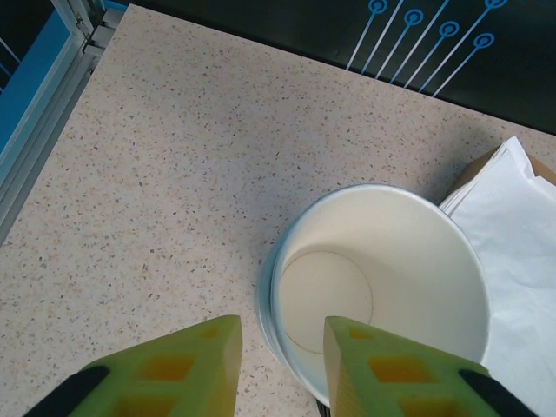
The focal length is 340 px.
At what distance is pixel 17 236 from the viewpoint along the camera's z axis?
0.294 m

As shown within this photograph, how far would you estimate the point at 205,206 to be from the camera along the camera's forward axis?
326mm

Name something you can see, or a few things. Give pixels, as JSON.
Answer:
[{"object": "top white cup", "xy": [382, 278]}]

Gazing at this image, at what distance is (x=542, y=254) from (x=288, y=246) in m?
0.310

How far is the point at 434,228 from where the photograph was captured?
14.9 centimetres

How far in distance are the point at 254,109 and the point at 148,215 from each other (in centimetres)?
15.6

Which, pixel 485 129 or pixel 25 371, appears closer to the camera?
pixel 25 371

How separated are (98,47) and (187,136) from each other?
16.3cm

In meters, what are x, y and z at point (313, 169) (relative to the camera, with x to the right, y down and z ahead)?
(0.037, -0.040, 0.353)

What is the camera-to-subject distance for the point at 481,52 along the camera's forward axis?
0.340 metres

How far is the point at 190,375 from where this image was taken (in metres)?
0.062

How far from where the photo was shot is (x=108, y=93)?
346 millimetres

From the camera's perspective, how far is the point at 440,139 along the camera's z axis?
1.272 ft

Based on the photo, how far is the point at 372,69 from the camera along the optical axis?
0.391 metres

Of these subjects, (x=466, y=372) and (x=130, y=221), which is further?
(x=130, y=221)

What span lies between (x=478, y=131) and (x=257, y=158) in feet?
0.878

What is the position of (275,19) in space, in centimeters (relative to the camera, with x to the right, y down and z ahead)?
(-0.2, -20.3, 36.2)

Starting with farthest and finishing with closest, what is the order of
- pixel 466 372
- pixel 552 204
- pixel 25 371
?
pixel 552 204 > pixel 25 371 > pixel 466 372
